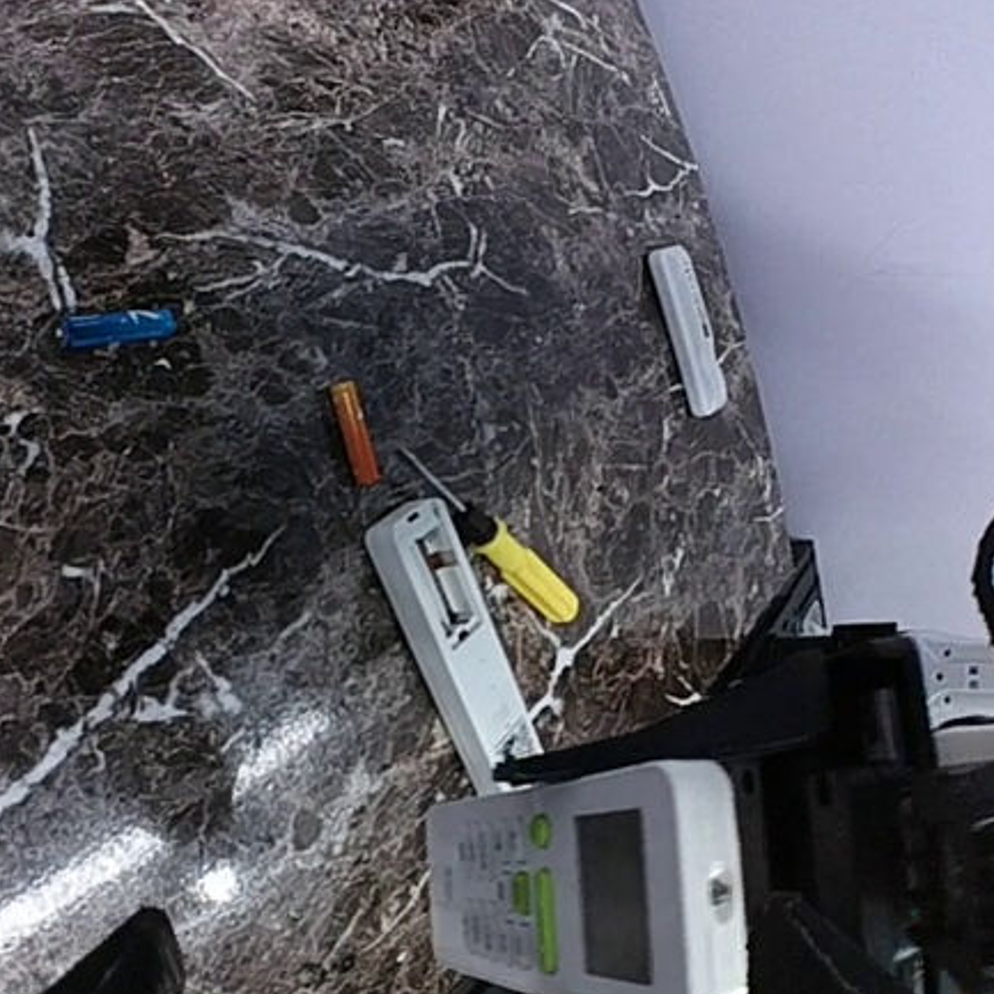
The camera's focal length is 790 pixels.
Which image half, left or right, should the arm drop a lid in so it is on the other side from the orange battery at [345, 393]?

Right

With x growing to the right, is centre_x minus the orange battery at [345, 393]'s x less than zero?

No

